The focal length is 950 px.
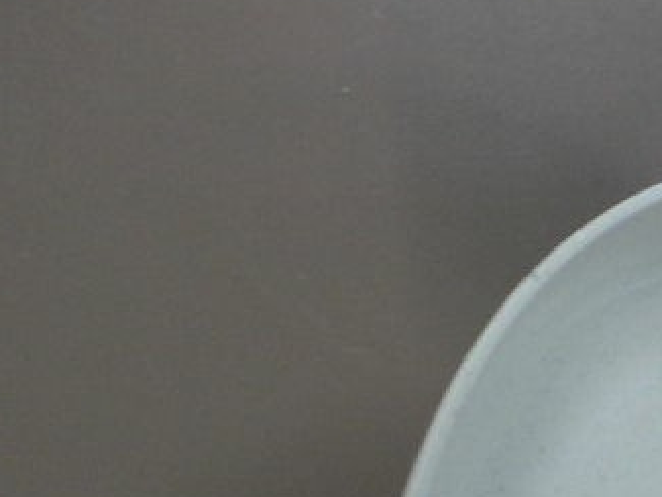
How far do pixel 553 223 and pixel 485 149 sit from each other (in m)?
0.028

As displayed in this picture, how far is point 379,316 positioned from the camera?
0.814 ft

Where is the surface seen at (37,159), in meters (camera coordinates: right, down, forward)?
(-0.073, -0.022, 0.233)

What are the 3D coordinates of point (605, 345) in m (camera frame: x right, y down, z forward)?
(0.058, 0.020, 0.203)

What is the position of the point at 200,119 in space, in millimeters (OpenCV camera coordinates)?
(-34, -34, 243)

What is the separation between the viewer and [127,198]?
0.237m

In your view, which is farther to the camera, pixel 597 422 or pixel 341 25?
pixel 341 25

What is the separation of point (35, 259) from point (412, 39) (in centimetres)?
11.6

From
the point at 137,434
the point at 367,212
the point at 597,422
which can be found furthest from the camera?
the point at 367,212

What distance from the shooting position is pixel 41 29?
0.237 metres

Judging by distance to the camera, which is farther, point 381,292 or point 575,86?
point 575,86

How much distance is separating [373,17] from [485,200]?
0.193 ft

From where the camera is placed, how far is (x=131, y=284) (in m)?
0.235

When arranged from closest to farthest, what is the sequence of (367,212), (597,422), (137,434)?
(597,422) < (137,434) < (367,212)

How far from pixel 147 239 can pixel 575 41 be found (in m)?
0.134

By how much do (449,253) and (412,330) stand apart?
2.3cm

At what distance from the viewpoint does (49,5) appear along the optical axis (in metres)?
0.238

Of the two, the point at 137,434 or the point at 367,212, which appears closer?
the point at 137,434

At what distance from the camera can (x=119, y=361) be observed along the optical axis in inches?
9.12

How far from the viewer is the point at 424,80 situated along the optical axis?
0.259 meters

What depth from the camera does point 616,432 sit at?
203 millimetres

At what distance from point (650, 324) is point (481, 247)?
0.060m

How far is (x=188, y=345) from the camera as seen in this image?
236 millimetres
